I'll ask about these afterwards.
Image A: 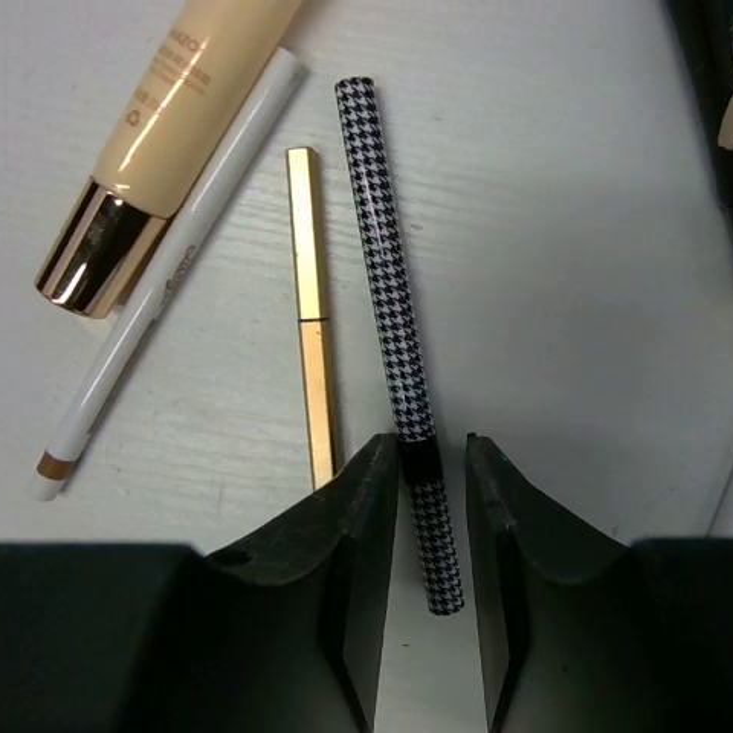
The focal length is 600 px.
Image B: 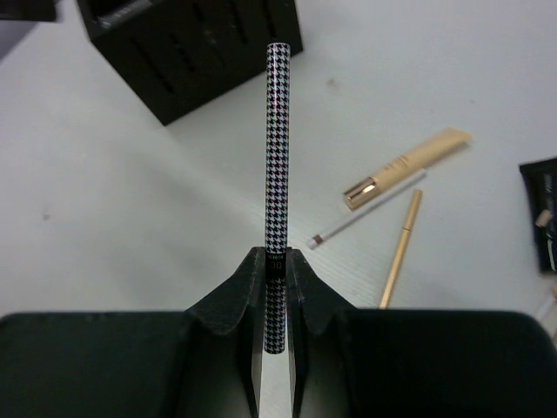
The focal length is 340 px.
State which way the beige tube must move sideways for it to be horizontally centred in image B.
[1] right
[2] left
2
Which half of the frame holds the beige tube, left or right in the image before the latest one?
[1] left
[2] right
1
